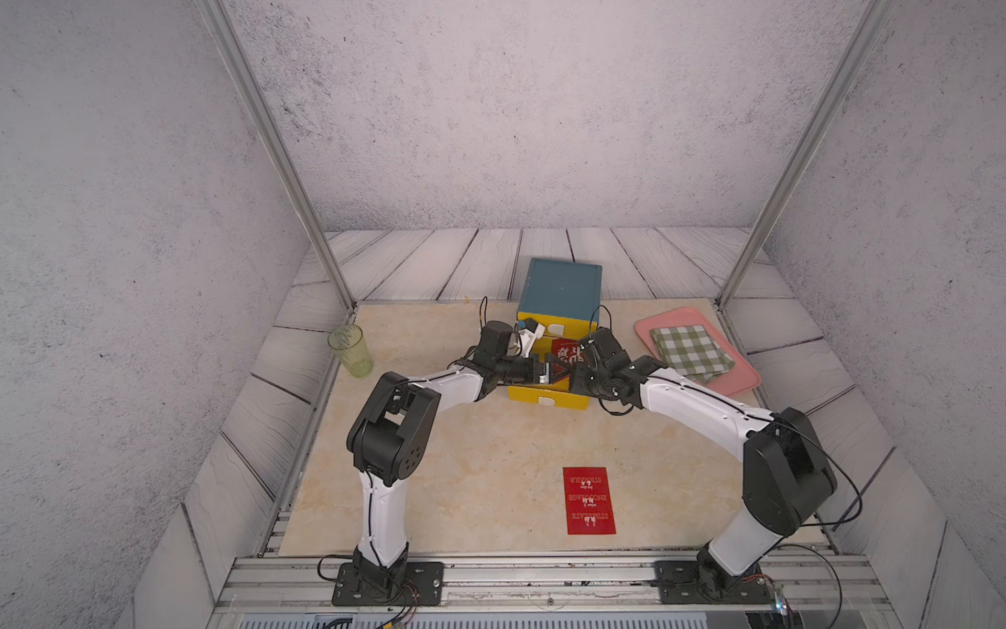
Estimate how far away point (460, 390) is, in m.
0.67
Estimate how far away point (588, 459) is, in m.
0.91
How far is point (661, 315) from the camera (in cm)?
120.3
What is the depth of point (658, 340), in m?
1.12
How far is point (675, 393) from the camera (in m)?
0.58
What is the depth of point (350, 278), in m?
1.20
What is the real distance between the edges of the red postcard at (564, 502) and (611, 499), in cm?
10.3
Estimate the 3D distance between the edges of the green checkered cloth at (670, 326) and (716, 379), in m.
0.19
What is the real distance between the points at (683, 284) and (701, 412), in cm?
79.0
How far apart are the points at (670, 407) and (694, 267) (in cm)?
74.1
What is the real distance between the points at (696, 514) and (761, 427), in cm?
44.9
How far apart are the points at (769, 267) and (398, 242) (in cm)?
100.8
